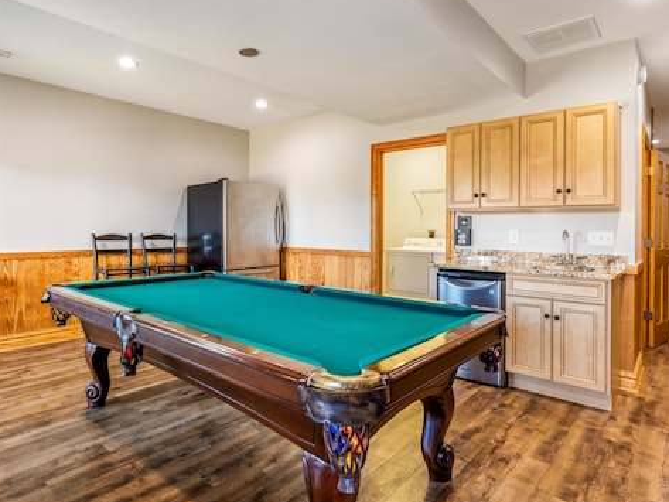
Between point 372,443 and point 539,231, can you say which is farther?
point 539,231

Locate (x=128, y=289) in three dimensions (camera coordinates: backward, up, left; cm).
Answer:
(-257, -24, 130)

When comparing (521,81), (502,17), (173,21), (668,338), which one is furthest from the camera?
(668,338)

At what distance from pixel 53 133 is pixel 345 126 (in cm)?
310

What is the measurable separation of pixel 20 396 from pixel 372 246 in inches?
133

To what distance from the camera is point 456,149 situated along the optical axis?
373 centimetres

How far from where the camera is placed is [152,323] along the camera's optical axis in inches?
63.6

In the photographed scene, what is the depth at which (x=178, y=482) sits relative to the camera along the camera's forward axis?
188 cm

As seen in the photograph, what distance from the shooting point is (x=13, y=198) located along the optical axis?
3683 millimetres

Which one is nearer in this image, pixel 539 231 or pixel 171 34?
pixel 171 34

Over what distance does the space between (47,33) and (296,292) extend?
2582 millimetres

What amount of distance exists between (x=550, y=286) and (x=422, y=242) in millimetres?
2684

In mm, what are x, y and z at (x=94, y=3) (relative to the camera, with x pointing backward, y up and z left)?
(-1972, 1238, 1202)

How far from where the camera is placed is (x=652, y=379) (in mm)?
3502

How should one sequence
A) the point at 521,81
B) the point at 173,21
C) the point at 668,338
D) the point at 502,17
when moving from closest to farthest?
the point at 173,21
the point at 502,17
the point at 521,81
the point at 668,338

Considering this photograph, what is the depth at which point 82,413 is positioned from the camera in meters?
2.46

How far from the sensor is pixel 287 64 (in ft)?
9.17

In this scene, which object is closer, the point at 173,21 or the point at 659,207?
the point at 173,21

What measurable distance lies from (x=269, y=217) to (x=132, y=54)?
249cm

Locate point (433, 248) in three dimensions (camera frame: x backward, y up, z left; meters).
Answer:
(-5.45, 0.04, -1.20)

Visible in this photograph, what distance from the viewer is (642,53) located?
356cm

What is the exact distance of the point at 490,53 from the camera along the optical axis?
3.01 metres

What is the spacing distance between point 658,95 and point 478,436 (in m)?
4.28
